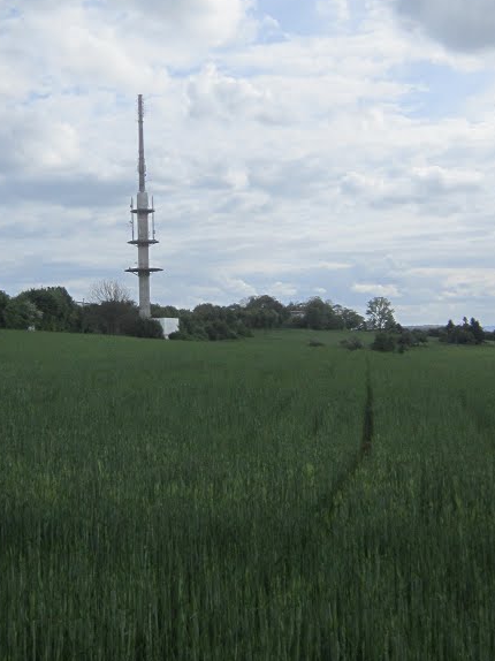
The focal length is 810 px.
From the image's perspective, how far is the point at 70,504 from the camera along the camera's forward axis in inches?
318

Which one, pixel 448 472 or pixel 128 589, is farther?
pixel 448 472

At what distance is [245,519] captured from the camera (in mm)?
7502

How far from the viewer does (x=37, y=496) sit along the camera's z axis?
8.43m

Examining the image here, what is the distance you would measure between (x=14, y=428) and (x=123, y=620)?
34.3ft

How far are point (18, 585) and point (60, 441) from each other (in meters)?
7.77

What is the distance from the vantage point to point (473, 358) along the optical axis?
6833 cm

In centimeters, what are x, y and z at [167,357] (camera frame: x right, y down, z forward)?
(-512, 171, 5174)

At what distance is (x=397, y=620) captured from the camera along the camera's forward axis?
4.66 metres

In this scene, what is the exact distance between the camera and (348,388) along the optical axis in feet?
90.0

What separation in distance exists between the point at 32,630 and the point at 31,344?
189ft

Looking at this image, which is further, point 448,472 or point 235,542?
point 448,472

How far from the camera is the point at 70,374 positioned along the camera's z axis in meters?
32.3

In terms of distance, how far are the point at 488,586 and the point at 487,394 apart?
23.2 meters

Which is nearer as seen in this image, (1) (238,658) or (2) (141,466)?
(1) (238,658)

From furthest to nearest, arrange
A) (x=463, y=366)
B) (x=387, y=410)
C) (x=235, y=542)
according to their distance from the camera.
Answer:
(x=463, y=366)
(x=387, y=410)
(x=235, y=542)

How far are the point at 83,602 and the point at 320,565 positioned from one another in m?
1.89

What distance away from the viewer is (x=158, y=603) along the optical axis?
16.7 feet

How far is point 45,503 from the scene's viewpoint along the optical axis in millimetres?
8111

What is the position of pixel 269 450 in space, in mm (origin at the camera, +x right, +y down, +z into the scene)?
(311, 1745, 12187)

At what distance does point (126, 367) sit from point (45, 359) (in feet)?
23.4

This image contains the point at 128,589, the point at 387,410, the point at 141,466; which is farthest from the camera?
the point at 387,410

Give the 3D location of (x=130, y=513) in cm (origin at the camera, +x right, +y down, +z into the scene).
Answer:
(-110, 170, 775)
